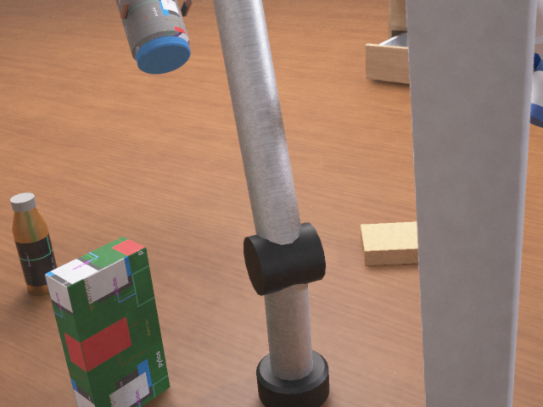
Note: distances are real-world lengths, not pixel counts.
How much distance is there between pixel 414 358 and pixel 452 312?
450mm

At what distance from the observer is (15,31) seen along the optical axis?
8.411 feet

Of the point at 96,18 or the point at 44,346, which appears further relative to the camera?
the point at 96,18

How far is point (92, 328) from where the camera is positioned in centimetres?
67.9

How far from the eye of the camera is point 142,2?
0.994 meters

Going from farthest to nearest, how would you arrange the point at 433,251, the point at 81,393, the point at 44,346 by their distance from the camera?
the point at 44,346, the point at 81,393, the point at 433,251

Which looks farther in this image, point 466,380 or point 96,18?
point 96,18

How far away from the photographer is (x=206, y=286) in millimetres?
956

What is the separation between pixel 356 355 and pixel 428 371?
1.310 feet

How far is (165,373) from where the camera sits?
768 mm

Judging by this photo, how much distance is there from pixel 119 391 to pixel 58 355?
154mm

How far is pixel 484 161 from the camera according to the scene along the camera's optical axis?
0.306 metres

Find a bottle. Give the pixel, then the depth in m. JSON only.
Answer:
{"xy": [32, 243], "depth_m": 0.931}

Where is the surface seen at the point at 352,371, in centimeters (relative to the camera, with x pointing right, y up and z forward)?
(8.7, -18.2, 78.0)

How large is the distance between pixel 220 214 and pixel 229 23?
544 mm

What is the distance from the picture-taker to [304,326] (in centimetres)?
70.0

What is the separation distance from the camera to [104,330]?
690mm

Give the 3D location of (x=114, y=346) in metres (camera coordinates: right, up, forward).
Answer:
(-0.153, -0.140, 0.705)
